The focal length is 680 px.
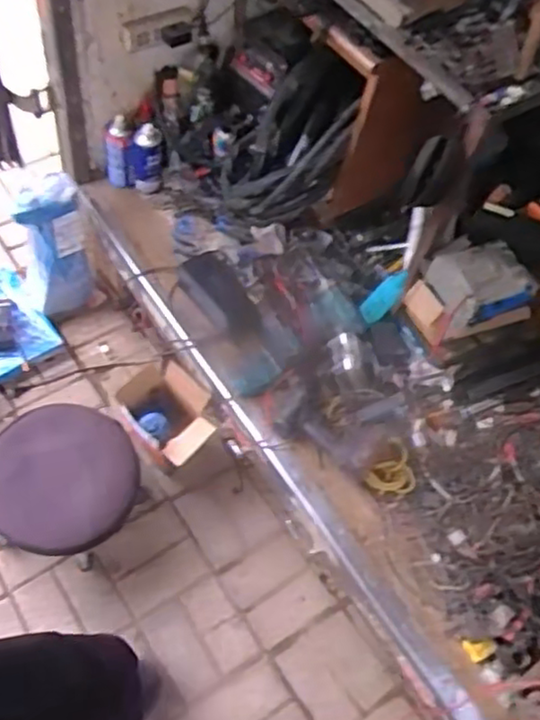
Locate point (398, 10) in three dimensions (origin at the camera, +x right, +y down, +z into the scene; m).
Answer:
(0.210, -0.575, 1.157)

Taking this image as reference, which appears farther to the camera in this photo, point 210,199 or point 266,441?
point 210,199

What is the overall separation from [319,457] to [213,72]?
0.93m

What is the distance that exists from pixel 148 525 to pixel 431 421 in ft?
2.13

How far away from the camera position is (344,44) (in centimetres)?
126.6

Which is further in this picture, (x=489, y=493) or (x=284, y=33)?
(x=284, y=33)

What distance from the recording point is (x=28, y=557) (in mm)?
1422

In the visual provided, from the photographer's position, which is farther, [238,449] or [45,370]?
[45,370]

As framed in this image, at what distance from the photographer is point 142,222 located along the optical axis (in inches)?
65.49

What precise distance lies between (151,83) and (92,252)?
0.42 metres

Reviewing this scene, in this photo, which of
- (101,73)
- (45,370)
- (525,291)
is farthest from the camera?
(45,370)

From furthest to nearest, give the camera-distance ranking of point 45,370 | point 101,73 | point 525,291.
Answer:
1. point 45,370
2. point 101,73
3. point 525,291

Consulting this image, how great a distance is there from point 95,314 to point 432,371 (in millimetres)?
882

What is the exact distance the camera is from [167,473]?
1.54 meters

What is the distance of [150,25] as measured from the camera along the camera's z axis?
4.530 ft

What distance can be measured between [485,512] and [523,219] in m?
0.59

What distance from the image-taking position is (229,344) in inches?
56.18

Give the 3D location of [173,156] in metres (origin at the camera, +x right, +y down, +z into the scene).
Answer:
(-0.224, -0.466, 1.557)

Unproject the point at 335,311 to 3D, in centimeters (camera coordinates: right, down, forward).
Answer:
(13.4, -10.1, 143.9)

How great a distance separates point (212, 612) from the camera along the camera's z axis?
4.573 feet

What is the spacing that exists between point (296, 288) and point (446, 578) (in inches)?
26.12

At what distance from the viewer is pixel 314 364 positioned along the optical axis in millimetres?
1385

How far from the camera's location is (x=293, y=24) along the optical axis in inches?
57.87
